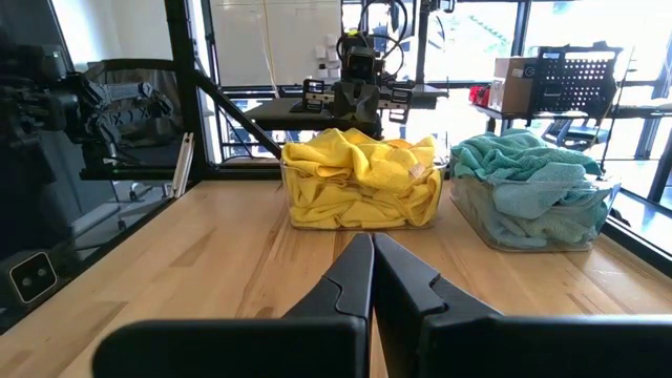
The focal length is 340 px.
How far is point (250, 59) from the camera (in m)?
2.375
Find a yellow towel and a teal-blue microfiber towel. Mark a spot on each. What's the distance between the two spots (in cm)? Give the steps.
Yellow towel: pixel (362, 182), depth ≈ 48.5 cm
Teal-blue microfiber towel: pixel (496, 158), depth ≈ 51.6 cm
Offset in the image plane ≈ 20.8 cm
Depth offset = 51.6 - 48.5 = 3.1 cm
Distance = sqrt(offset in the image plane^2 + depth offset^2) = sqrt(20.8^2 + 3.1^2) = 21.0 cm
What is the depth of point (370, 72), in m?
0.572
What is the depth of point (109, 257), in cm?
46.3
